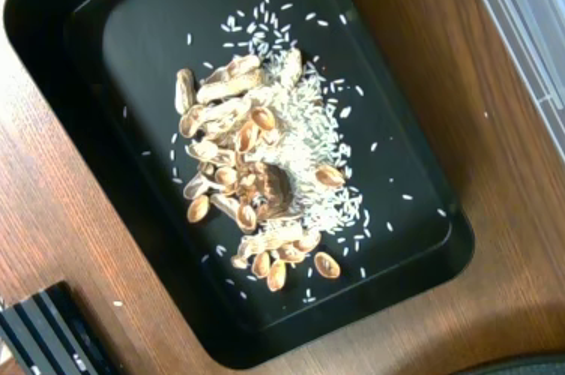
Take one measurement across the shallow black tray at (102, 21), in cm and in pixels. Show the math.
Physical size ≈ 19.1 cm
Edge pixels: (109, 196), (376, 52)
Size in pixels = √((376 − 109)² + (196 − 52)²) = 303 px
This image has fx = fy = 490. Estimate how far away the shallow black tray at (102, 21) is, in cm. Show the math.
Distance from the camera = focal length × physical size / size in pixels = 490 × 19.1 / 303 = 30.9 cm
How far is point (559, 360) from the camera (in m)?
0.321
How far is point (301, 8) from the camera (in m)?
0.291
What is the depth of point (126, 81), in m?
0.322
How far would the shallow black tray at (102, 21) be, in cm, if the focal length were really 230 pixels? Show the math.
Distance from the camera = focal length × physical size / size in pixels = 230 × 19.1 / 303 = 14.5 cm
